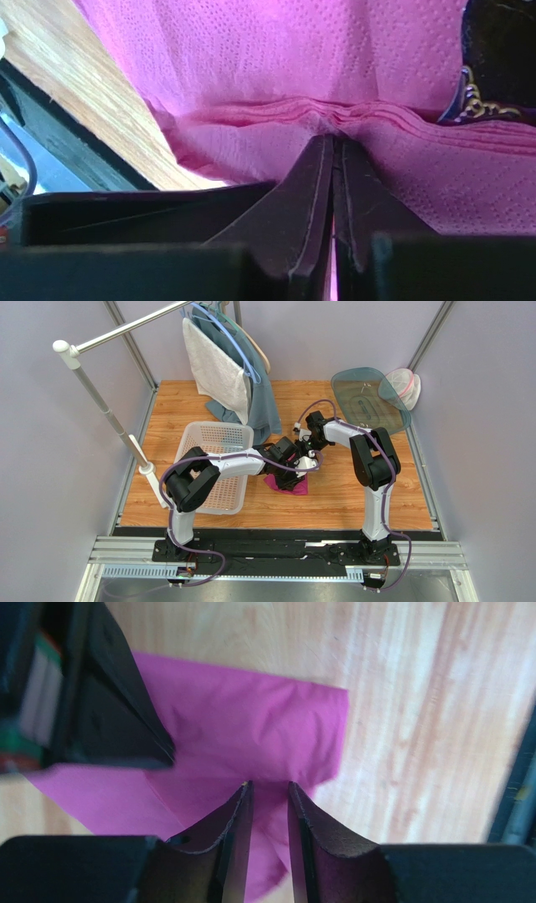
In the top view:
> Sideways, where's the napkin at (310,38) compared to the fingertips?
left: 5 mm
